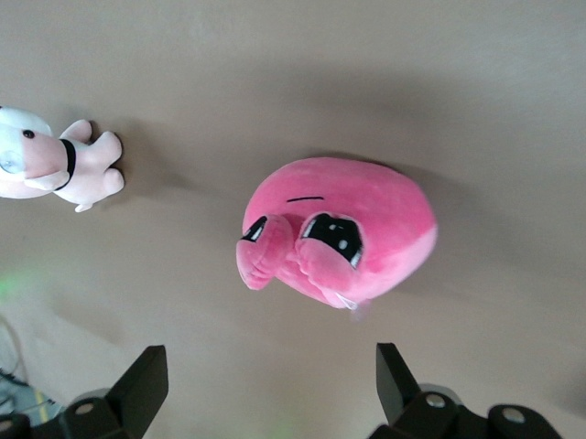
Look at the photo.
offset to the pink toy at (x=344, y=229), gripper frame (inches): right 1.9, up 1.7, forward 3.8
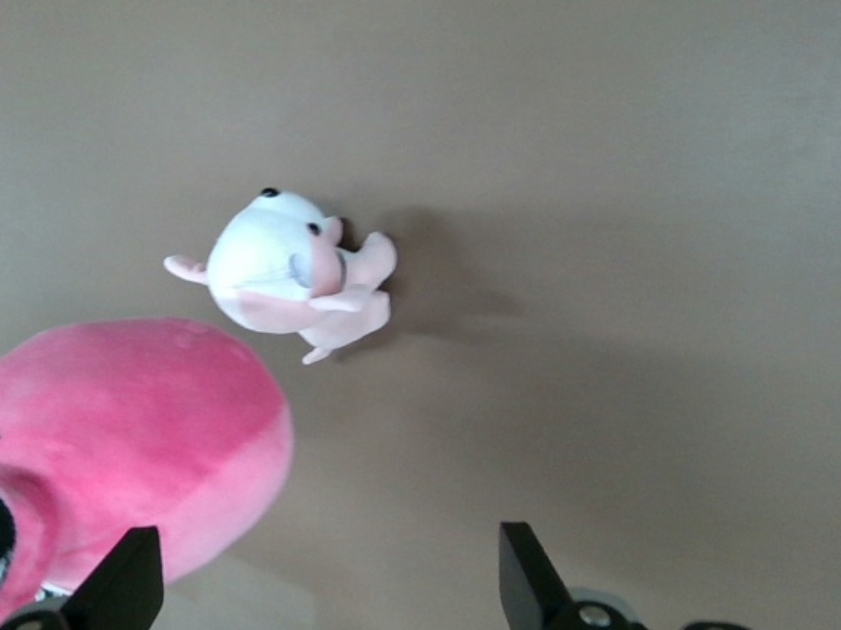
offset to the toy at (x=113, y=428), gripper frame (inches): left 3.8, up 0.3, forward 3.2
